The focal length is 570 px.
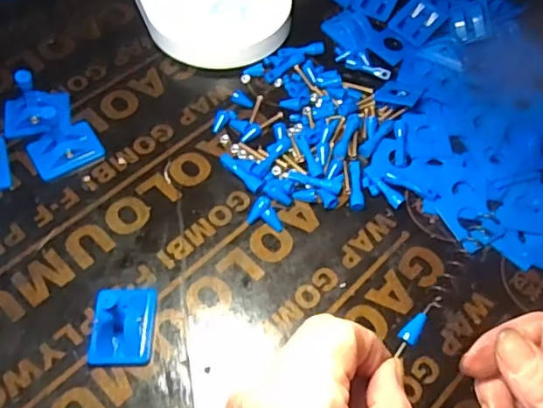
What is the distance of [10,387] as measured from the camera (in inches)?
13.06

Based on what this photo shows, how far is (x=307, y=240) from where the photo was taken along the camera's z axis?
15.03 inches

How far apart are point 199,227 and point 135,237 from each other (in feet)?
0.137

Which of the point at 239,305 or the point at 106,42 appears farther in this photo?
the point at 106,42

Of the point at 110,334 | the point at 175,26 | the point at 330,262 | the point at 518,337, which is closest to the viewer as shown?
the point at 518,337

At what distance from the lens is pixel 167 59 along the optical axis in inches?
18.32

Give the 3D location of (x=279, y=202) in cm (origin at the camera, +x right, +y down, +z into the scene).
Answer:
(0.6, -0.1, 39.3)

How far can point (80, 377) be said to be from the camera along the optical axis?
33.5cm

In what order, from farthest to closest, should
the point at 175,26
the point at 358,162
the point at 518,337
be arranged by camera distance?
1. the point at 175,26
2. the point at 358,162
3. the point at 518,337

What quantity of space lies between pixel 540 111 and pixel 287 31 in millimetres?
214

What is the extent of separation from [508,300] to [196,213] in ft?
0.701

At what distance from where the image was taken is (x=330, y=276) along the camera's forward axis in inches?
14.45

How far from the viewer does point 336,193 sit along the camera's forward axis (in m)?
0.394

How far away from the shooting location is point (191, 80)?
456mm

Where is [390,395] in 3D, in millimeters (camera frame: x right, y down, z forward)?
(52, 83, 246)

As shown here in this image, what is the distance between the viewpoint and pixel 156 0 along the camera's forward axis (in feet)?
1.534

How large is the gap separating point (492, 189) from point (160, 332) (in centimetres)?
24.4

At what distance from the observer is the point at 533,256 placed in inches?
14.62

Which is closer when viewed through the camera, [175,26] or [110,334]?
[110,334]

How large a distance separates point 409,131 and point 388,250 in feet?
0.329

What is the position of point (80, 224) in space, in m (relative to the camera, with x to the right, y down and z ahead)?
(-0.125, 0.013, 0.387)

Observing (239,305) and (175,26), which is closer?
(239,305)

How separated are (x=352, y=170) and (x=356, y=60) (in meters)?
0.108
